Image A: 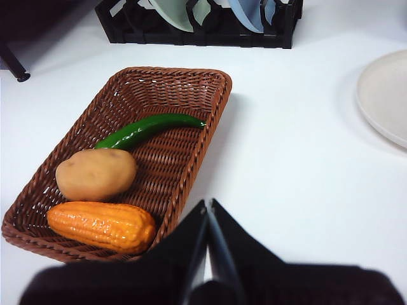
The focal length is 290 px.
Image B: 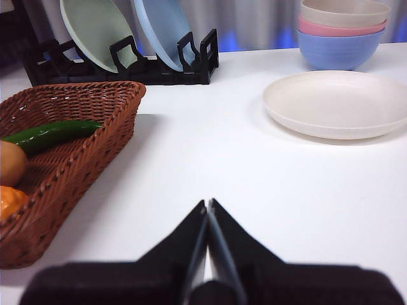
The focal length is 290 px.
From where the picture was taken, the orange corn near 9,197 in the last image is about twenty-three centimetres away.
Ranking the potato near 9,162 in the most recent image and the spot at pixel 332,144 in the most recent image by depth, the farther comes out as the spot at pixel 332,144 in the most recent image.
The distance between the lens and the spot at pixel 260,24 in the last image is seventy-one centimetres.
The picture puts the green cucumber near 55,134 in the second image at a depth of thirty-seven centimetres.
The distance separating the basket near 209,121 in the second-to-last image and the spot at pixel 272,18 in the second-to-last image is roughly thirty-two centimetres.
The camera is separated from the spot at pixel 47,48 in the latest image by sixty-six centimetres.
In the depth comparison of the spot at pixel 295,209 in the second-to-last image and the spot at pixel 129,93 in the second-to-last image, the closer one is the spot at pixel 295,209 in the second-to-last image.
